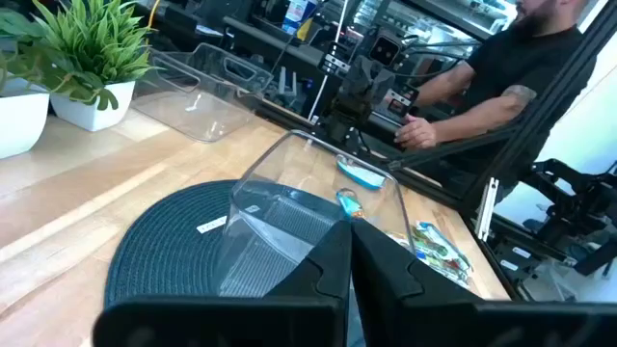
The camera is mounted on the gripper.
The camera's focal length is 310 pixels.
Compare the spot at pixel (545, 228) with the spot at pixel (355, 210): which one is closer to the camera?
The spot at pixel (355, 210).
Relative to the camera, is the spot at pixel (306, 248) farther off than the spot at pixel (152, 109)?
No.
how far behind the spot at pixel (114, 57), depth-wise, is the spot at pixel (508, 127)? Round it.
33 centimetres.
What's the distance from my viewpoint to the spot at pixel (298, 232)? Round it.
40 centimetres.
